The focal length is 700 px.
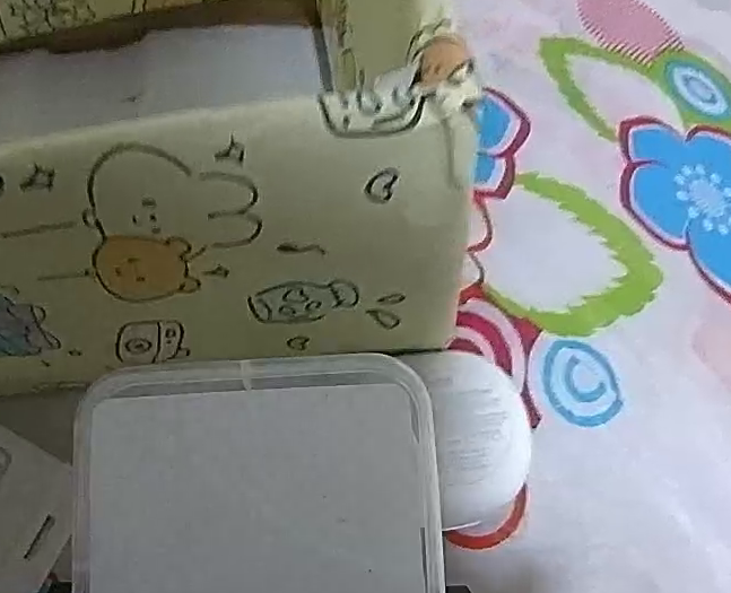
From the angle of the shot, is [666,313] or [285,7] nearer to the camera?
[666,313]

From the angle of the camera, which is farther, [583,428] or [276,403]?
[583,428]

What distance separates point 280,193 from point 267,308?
0.040m

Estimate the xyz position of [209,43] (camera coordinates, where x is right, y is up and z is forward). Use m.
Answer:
(-0.055, 0.097, 0.247)

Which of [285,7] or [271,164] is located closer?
[271,164]

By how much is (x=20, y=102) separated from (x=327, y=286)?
6.24 inches

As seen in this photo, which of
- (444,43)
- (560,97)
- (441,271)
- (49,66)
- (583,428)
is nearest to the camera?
(444,43)

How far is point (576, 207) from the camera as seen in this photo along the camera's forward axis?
232 mm

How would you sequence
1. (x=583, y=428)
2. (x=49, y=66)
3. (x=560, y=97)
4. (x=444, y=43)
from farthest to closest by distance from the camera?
(x=560, y=97) → (x=49, y=66) → (x=583, y=428) → (x=444, y=43)

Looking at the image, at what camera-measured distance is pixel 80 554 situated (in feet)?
0.304

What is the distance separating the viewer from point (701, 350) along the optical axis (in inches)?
8.27

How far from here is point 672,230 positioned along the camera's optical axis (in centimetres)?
23.3

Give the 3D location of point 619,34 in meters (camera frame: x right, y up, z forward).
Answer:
(0.117, 0.122, 0.287)

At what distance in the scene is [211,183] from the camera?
0.113 m

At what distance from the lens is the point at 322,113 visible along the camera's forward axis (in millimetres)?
108

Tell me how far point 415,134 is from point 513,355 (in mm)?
105

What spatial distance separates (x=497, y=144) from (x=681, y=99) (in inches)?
3.89

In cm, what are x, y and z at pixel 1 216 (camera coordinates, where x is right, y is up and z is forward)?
(-6.1, 1.6, 10.7)

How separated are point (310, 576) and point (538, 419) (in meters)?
0.115

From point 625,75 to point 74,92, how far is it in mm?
218

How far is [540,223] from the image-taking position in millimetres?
227

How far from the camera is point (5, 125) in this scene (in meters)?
0.222

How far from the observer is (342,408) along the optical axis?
0.105 m
